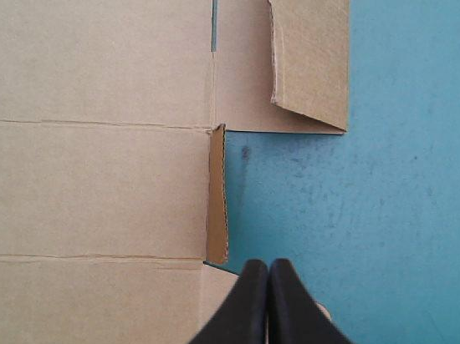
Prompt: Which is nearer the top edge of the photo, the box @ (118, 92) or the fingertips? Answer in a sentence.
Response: The box @ (118, 92) is closer to the top edge than the fingertips.

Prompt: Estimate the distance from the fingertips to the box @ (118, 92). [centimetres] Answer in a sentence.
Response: I estimate 24.4 cm.

